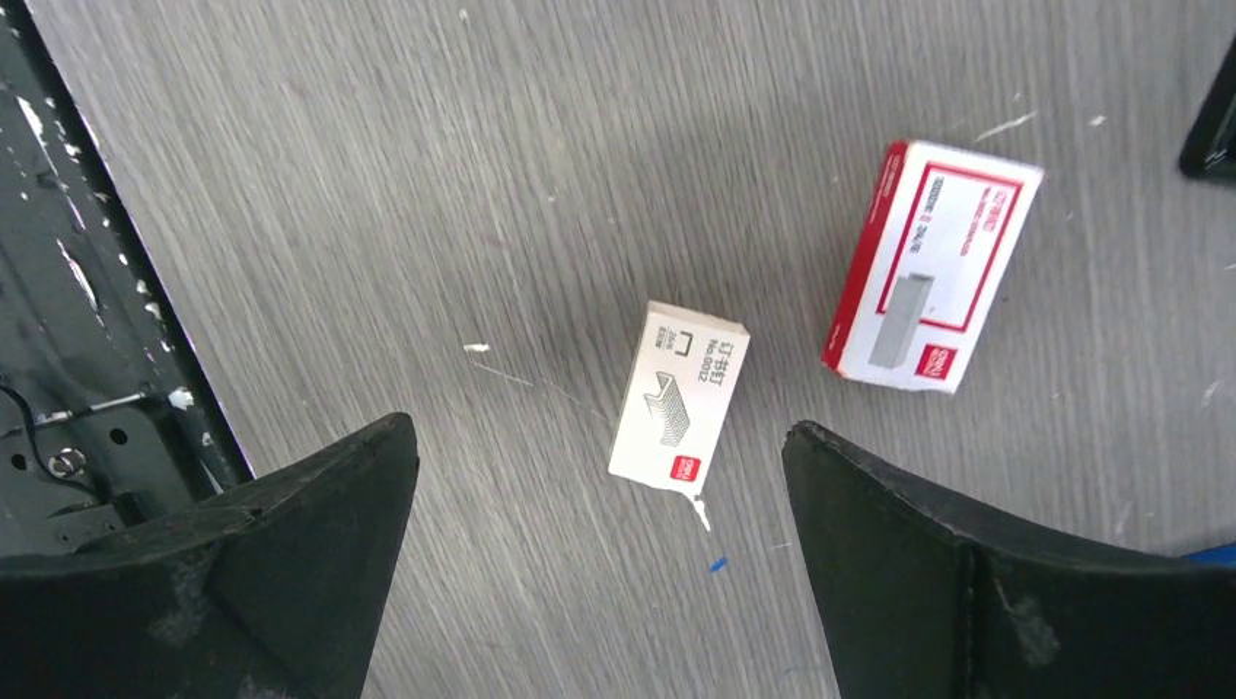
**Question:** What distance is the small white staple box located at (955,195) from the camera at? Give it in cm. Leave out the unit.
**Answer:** 16.8

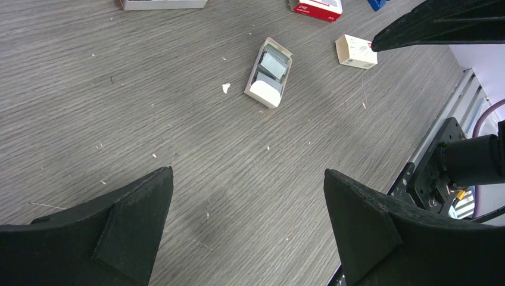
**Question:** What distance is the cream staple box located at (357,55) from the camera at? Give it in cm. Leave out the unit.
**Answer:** 30.2

